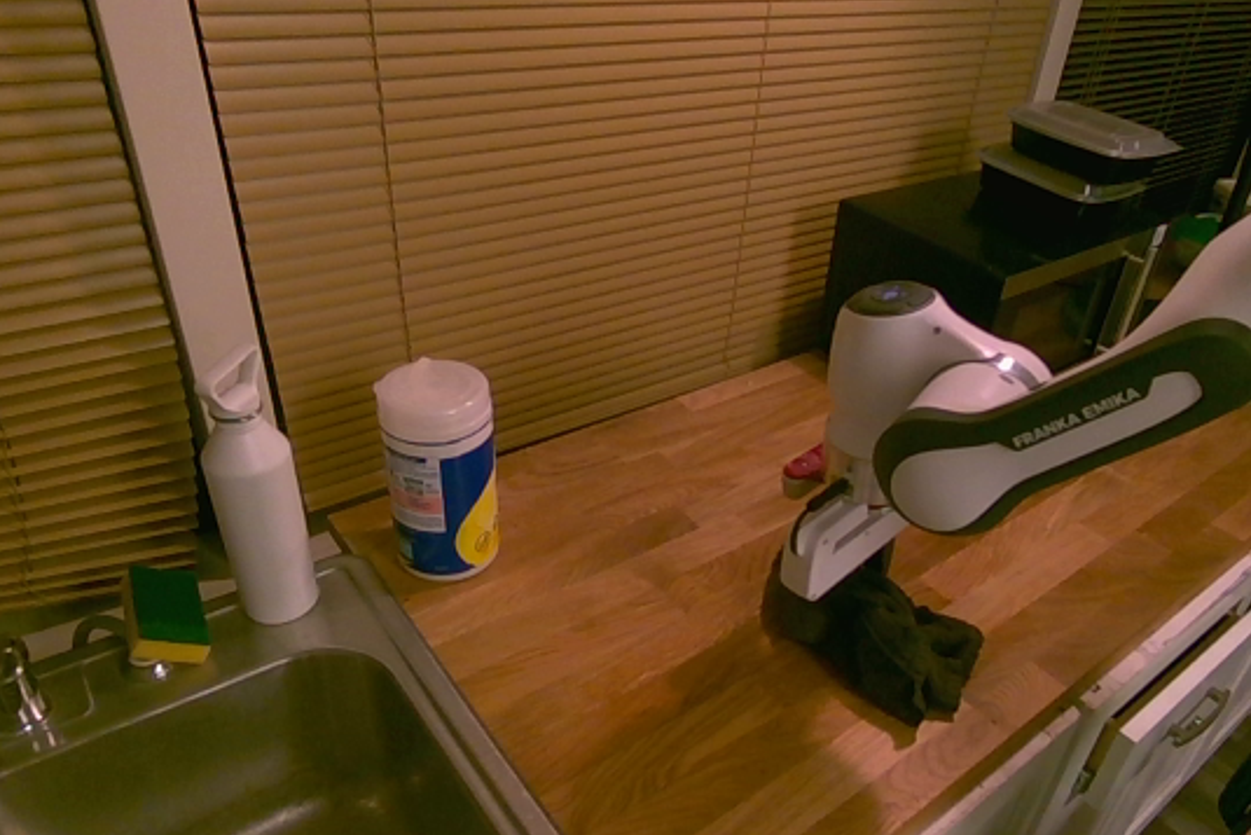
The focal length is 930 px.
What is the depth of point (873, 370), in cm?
72.2
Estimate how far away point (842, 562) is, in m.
0.817
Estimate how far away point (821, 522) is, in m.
0.780
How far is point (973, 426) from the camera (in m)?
0.617
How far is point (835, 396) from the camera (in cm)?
76.5
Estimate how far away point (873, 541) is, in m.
0.842
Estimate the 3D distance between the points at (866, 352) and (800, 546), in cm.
17.6
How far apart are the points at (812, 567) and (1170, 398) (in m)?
0.326
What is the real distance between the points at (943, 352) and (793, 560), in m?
0.220
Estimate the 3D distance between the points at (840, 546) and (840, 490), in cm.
5.2
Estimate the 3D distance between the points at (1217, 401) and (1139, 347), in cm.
5.2
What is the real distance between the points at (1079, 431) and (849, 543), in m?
0.270
